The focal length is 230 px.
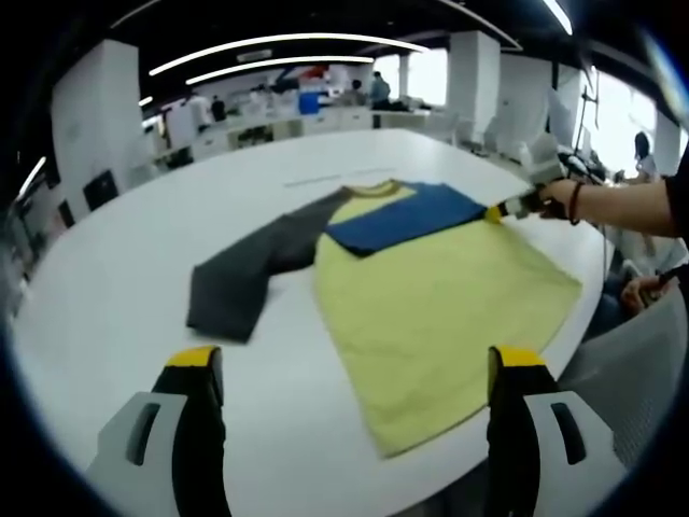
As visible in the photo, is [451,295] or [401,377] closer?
[401,377]

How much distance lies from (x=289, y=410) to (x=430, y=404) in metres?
0.119

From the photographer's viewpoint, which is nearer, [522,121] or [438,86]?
[522,121]

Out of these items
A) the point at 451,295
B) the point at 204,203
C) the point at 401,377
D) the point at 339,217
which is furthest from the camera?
the point at 204,203

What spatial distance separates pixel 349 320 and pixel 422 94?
5913 millimetres

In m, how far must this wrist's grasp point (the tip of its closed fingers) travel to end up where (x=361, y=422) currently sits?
0.089

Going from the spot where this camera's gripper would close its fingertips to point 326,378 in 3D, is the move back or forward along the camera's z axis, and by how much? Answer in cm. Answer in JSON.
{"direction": "forward", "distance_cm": 5.7}

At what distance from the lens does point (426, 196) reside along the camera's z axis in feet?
1.450

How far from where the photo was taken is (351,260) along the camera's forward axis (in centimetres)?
30.3

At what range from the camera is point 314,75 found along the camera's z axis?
4759mm

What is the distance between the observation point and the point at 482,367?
0.175 m

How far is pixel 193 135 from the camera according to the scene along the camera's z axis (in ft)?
5.393

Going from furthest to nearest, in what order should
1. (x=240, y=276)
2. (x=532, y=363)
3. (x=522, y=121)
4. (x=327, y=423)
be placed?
(x=522, y=121), (x=240, y=276), (x=327, y=423), (x=532, y=363)

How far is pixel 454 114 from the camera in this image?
86.73 inches

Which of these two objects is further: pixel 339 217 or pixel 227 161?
pixel 227 161

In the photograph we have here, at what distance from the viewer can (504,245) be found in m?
0.322

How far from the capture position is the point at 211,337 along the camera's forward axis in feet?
0.684

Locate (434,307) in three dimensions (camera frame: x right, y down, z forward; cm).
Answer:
(9.0, 5.9, 23.9)

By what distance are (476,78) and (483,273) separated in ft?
14.341

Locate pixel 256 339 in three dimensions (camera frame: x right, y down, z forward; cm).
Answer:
(-10.0, 8.9, 21.2)

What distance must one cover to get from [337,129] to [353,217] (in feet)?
7.398

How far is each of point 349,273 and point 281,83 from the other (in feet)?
21.698

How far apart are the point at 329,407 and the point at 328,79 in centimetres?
687.4

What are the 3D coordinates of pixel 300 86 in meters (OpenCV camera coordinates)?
(-1.410, -4.538, 4.852)

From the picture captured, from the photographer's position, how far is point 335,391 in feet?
0.563

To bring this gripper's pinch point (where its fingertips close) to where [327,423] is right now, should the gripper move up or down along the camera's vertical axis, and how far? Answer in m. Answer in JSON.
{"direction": "down", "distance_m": 0.087}

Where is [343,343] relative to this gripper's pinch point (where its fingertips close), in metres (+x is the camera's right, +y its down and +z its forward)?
(-0.006, 0.035, 0.087)
